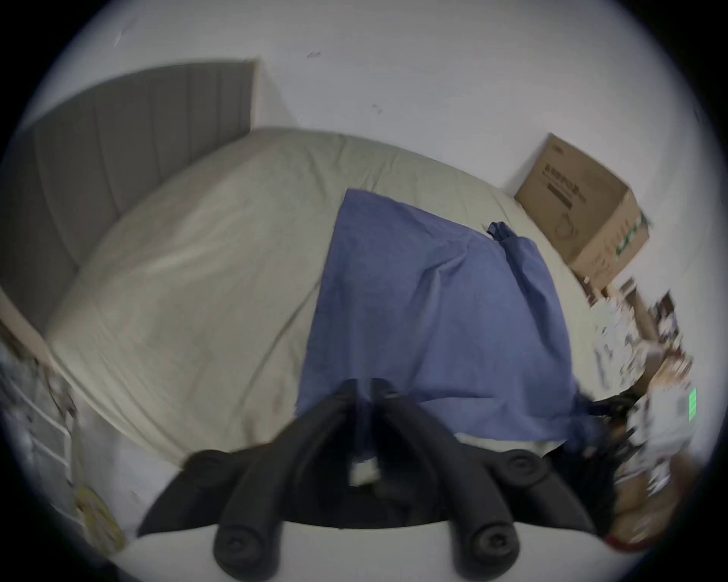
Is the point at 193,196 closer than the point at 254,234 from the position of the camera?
No

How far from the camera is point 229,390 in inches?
6.70

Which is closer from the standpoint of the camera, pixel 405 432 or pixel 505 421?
pixel 405 432

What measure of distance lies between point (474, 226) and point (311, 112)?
2.879ft

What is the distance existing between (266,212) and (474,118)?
3.493ft

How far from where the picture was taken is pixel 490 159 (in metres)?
0.883

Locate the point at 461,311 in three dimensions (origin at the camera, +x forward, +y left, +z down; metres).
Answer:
(0.307, -0.149, 0.030)

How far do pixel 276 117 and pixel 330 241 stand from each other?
0.935 meters

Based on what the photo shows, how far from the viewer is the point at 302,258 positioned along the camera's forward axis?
0.965 feet

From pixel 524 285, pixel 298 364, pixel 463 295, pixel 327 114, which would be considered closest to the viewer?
pixel 298 364

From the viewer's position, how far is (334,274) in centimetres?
29.0

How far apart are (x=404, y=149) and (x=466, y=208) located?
50.0 cm

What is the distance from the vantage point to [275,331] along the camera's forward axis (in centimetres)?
22.1

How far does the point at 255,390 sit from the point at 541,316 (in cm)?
49.1

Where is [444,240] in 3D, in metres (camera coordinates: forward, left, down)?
(0.410, -0.162, -0.104)

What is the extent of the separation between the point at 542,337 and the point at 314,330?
419mm

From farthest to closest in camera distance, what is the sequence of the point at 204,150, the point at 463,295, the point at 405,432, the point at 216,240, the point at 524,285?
the point at 204,150
the point at 524,285
the point at 463,295
the point at 216,240
the point at 405,432

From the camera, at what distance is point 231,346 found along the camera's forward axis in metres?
0.197

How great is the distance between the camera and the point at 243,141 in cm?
58.0

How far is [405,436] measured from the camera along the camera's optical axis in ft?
0.207

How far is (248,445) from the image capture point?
0.146 meters

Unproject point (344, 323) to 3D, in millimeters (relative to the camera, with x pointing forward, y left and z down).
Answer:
(249, 23, 37)

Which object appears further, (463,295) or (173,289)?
(463,295)
